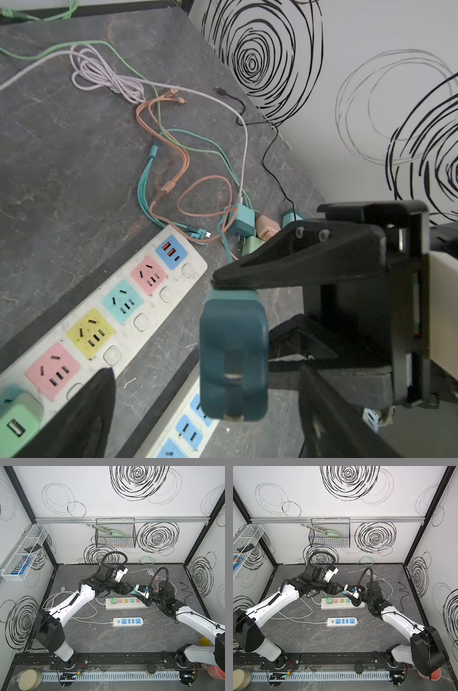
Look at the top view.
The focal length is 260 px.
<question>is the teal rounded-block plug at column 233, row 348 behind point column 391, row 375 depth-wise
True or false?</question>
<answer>False.</answer>
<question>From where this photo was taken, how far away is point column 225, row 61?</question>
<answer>I'd say 65.5 centimeters.</answer>
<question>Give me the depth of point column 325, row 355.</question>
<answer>Roughly 15.2 centimeters.</answer>
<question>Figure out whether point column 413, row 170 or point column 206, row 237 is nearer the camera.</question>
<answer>That would be point column 206, row 237.</answer>
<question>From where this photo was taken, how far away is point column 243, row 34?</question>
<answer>Its depth is about 60.0 centimeters.</answer>
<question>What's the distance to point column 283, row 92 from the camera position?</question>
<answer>I'd estimate 61.7 centimeters.</answer>
